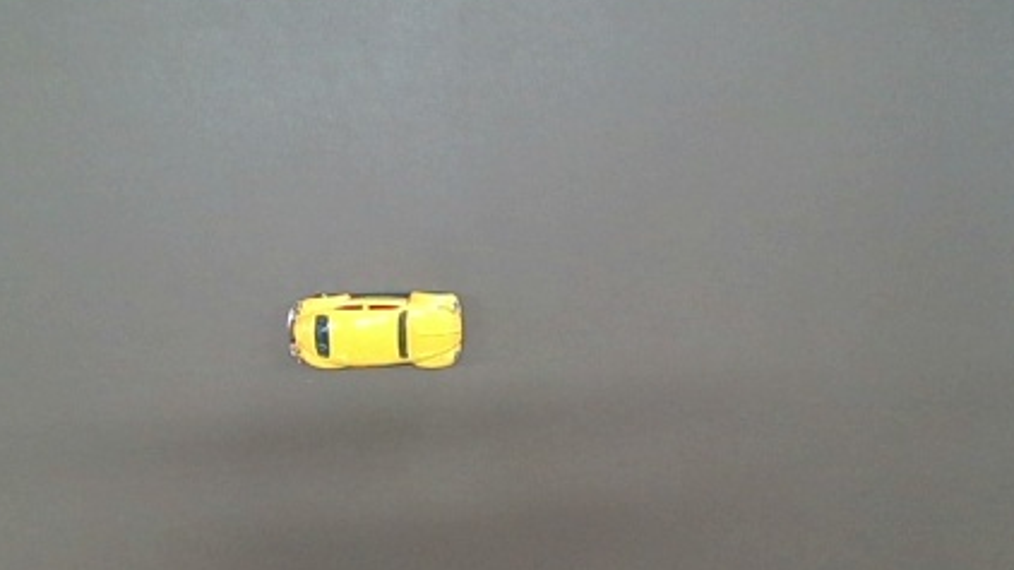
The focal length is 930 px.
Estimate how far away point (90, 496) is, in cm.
62.3
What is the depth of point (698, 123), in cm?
57.9
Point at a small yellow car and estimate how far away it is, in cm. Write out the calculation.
Pixel: (371, 328)
Edges: (289, 332), (462, 328)
Apparent size = √((462 - 289)² + (332 - 328)²) = 173 px
True size ≈ 10.8 cm
Distance = focal length × true size / apparent size = 930 × 10.8 / 173 = 58.1 cm
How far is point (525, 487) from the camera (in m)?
0.632
